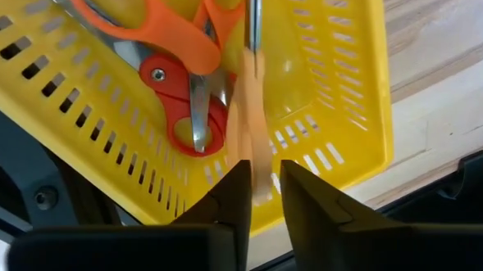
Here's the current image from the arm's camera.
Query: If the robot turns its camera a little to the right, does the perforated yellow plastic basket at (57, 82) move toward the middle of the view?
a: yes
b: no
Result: b
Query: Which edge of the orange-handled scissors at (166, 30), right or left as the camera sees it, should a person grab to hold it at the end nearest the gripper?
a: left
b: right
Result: b
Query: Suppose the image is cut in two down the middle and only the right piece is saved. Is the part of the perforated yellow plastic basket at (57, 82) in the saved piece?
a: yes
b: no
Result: b
